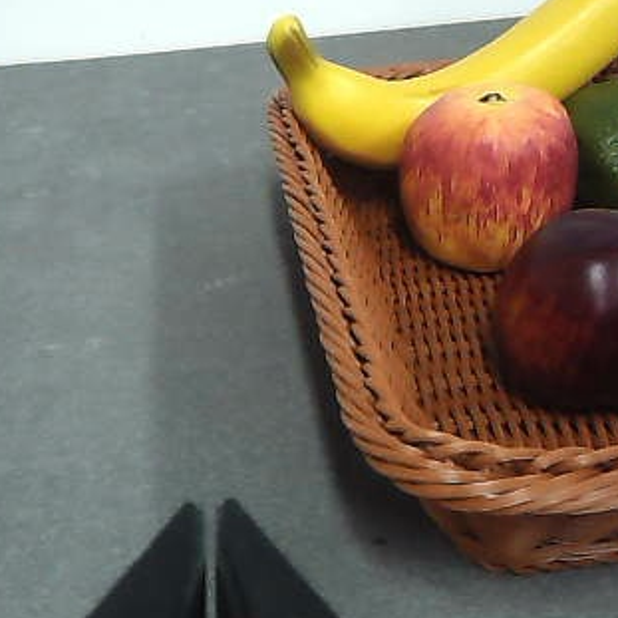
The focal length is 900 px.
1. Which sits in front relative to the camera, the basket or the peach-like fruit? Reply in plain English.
That's the basket.
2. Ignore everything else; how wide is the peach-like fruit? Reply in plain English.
Somewhere near 68 millimetres.
